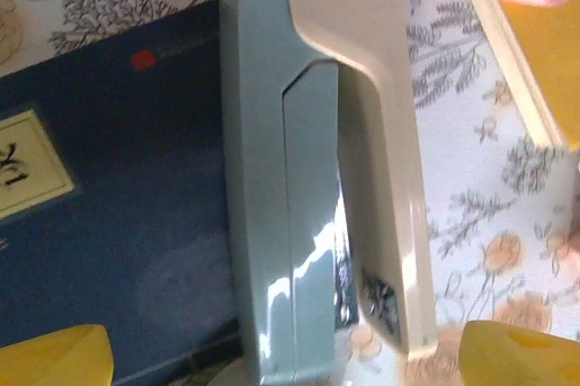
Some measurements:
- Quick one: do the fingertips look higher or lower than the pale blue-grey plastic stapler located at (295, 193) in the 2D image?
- lower
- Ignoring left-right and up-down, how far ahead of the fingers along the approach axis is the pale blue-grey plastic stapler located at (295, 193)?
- 47 mm
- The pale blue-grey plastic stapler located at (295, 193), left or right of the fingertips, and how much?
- right by 3 mm
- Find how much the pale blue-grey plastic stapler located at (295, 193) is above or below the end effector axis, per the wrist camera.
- up by 12 mm
